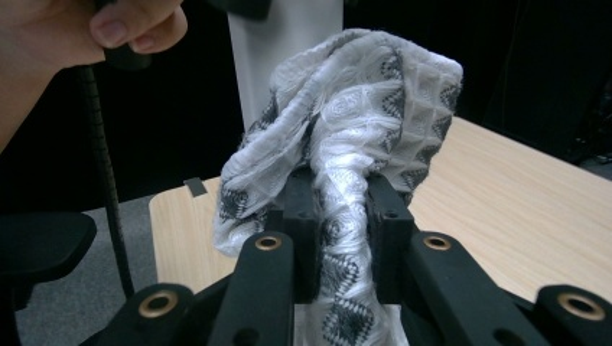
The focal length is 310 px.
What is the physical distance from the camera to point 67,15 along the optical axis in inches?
5.95

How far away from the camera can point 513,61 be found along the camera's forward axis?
60.55 inches

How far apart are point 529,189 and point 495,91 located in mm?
1456

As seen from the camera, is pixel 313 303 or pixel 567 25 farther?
pixel 567 25

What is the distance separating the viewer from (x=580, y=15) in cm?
134.1

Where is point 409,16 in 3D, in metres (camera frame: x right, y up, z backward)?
(0.503, 0.758, -1.513)

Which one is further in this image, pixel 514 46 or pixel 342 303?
pixel 514 46

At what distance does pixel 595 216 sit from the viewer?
1.259 feet

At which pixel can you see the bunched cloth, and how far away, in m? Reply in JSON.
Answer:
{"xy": [347, 130], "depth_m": 0.091}

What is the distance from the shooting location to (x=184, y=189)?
1.472 ft

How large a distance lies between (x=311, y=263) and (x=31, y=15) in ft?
0.574

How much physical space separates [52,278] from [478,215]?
465 mm

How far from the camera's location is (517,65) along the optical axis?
153.5 cm

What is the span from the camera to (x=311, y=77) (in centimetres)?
9.2

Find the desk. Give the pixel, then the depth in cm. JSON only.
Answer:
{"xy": [520, 209], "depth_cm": 39.7}

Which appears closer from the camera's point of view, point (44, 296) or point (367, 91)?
point (367, 91)

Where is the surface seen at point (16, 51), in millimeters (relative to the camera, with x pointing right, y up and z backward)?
(-148, 62, -160)

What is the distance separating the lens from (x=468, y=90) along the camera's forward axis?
67.17 inches

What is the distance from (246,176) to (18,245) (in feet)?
1.098
